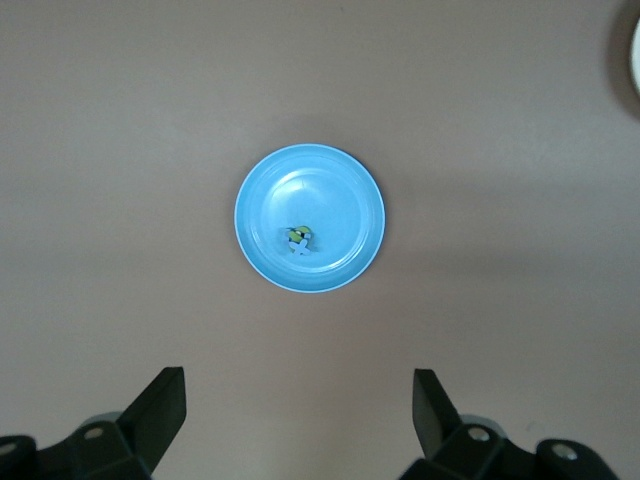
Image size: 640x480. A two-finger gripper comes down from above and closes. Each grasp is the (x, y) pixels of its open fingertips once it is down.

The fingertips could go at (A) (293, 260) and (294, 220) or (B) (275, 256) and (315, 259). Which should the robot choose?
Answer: A

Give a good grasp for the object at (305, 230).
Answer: [[273, 245], [324, 233]]

